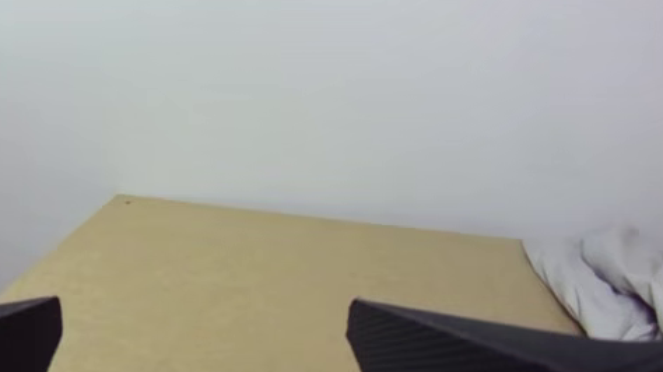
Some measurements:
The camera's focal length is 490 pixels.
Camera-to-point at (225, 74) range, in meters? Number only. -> 0.529
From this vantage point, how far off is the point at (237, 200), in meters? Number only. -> 0.573
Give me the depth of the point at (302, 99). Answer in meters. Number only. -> 0.543
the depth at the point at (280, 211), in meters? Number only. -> 0.581
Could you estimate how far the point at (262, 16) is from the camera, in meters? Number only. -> 0.513
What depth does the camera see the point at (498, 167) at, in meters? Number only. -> 0.580
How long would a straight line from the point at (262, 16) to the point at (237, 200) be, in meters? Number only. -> 0.220
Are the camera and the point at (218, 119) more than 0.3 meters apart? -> Yes
